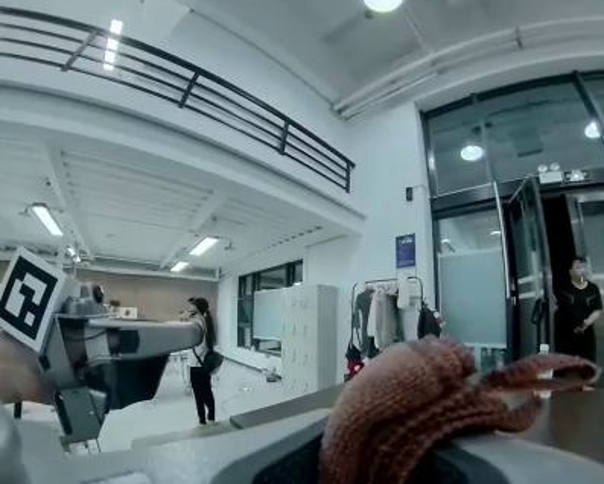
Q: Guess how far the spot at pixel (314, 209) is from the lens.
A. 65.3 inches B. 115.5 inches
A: B.
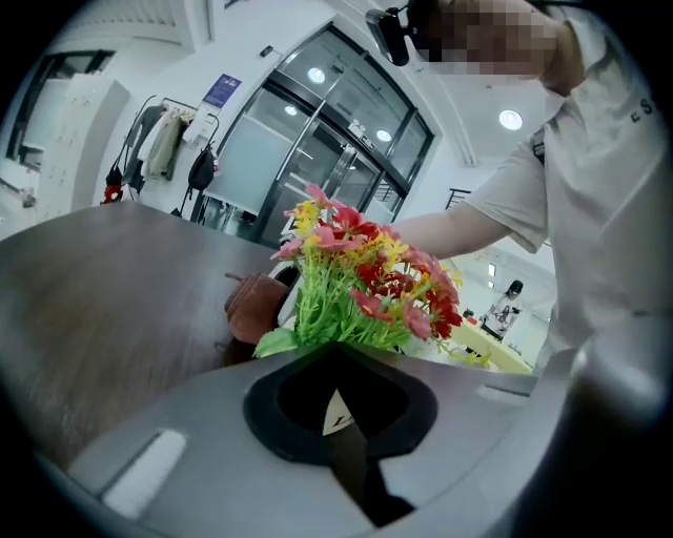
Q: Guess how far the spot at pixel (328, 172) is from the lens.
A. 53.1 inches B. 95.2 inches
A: B.
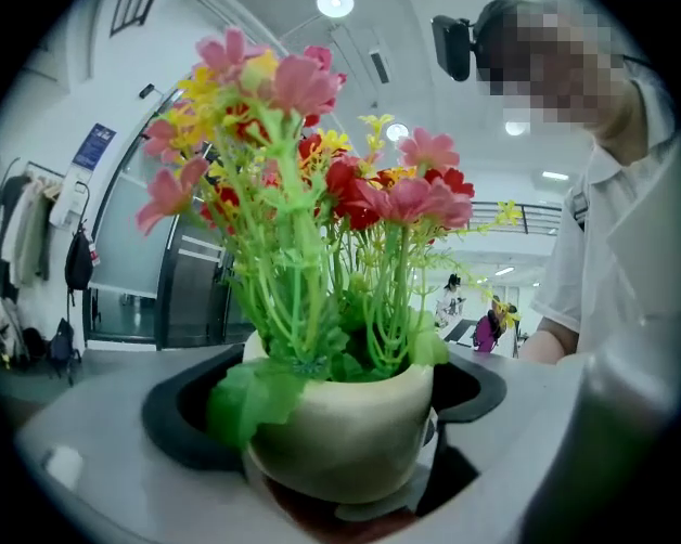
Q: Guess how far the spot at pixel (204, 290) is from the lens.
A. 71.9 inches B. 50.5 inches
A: A.
